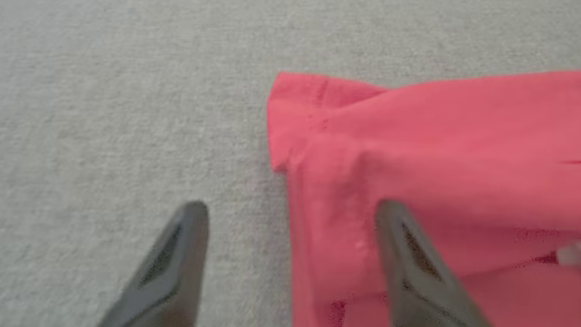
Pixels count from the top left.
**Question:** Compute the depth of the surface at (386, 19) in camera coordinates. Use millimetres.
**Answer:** 237 mm

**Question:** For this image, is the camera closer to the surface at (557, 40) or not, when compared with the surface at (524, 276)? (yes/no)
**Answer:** No

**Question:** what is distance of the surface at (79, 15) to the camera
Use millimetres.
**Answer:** 245 mm

